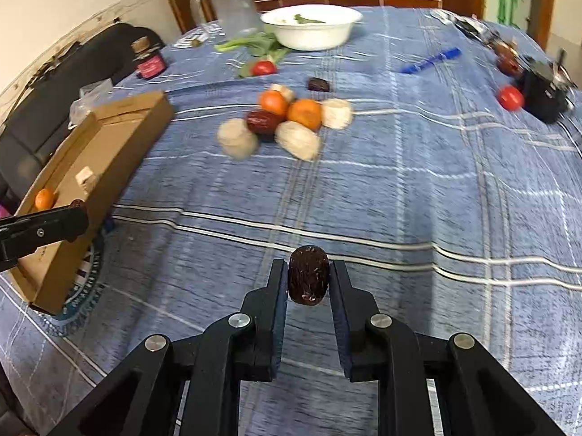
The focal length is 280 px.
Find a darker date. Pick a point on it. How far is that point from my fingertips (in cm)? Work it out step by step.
Where the fingertips would meet: at (307, 271), depth: about 12.9 cm
Darker date: at (308, 275), depth: about 11.6 cm
Forward = object depth - fingertip depth = 11.6 - 12.9 = -1.3 cm
Right of the fingertips: about 0.0 cm
Down from the fingertips: about -0.2 cm
Total distance = sqrt(forward^2 + right^2 + down^2) = sqrt((-1.3)^2 + 0.0^2 + (-0.2)^2) = 1.3 cm
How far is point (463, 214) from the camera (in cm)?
17.5
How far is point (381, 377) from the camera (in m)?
0.065
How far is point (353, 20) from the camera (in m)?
0.328
